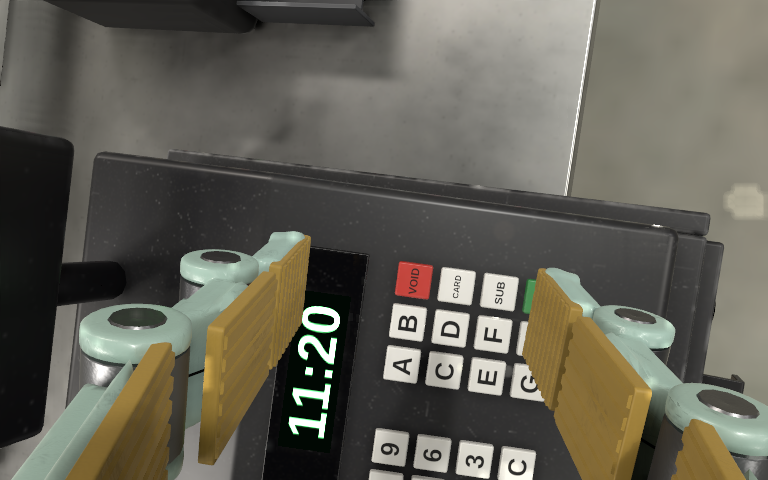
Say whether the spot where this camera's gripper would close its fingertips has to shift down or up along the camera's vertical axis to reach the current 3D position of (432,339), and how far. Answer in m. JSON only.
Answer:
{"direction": "down", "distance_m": 0.031}

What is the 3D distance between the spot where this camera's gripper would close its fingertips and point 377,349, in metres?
0.163

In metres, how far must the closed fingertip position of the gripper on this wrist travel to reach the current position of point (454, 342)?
0.160

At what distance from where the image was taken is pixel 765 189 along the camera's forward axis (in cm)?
119.6

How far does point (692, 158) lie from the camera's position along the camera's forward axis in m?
1.236

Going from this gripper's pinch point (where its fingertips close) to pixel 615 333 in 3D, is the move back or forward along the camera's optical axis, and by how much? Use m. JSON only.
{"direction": "back", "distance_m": 0.034}

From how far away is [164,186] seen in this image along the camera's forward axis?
1.234 feet

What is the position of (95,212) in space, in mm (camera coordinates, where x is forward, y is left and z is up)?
(393, 179, 17)

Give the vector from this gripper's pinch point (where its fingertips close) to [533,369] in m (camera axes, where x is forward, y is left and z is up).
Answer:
(0.005, -0.038, -0.017)

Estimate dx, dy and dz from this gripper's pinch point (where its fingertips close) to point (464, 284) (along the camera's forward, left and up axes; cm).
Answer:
(15.2, -3.4, 0.0)

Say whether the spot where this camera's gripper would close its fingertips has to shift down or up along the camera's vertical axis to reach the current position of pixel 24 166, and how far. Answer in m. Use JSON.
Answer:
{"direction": "up", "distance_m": 0.060}

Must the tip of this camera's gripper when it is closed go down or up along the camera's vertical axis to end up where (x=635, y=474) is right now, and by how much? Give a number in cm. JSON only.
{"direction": "down", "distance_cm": 2.8}

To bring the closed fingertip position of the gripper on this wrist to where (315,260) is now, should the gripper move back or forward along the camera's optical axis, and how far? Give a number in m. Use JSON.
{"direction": "forward", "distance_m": 0.155}

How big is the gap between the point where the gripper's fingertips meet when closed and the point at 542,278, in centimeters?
4.4

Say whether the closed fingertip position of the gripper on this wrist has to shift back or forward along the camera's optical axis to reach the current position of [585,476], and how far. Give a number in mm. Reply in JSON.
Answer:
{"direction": "back", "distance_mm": 52}

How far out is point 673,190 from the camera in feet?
4.090

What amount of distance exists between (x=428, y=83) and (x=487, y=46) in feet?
0.184

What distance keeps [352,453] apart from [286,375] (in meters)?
0.059

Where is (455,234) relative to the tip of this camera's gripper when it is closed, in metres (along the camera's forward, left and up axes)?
(0.154, -0.029, 0.028)

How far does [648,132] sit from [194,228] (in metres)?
1.116
